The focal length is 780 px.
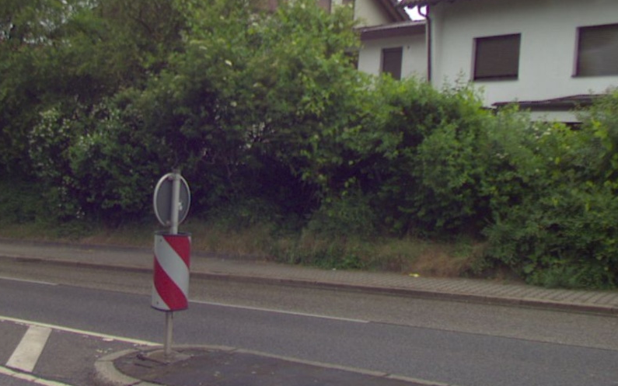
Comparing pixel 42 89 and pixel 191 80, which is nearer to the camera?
pixel 191 80

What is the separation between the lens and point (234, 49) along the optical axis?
1755 centimetres

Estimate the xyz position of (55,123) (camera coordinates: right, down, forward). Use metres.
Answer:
(-6.37, -1.71, 18.80)

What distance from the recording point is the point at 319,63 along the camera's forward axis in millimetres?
16416

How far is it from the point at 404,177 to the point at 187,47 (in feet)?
17.5

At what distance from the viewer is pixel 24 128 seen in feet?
67.0

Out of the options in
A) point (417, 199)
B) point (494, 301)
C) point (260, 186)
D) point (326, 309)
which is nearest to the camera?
point (326, 309)

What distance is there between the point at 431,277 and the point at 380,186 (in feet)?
10.6

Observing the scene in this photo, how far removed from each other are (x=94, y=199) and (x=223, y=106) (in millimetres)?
5094

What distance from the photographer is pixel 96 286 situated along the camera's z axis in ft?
43.3

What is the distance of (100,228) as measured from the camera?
66.6ft

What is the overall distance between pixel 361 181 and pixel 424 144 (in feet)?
6.17

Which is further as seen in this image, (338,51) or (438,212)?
(338,51)

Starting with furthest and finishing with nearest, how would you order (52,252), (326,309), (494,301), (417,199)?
(52,252) → (417,199) → (494,301) → (326,309)

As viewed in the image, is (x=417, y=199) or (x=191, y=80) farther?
(x=191, y=80)

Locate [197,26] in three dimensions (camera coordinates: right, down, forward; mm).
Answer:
(-2563, -3738, 17630)

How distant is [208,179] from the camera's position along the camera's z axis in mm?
18110

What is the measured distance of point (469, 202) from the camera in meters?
14.9

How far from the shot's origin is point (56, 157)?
1993 cm

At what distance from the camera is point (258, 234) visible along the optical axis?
56.5 ft

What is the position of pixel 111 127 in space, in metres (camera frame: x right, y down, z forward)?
(-4.88, -1.57, 18.64)

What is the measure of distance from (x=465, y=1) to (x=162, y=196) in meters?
12.6

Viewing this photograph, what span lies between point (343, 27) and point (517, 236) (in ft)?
24.4
